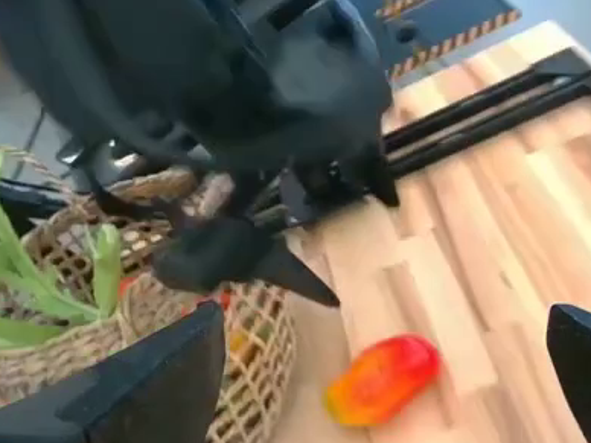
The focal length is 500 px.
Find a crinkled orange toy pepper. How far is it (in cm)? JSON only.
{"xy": [393, 369], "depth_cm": 45.9}
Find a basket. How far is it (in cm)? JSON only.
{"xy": [5, 373], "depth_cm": 39.1}
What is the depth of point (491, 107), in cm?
68.6
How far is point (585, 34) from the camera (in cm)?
200.8
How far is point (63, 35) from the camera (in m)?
0.152
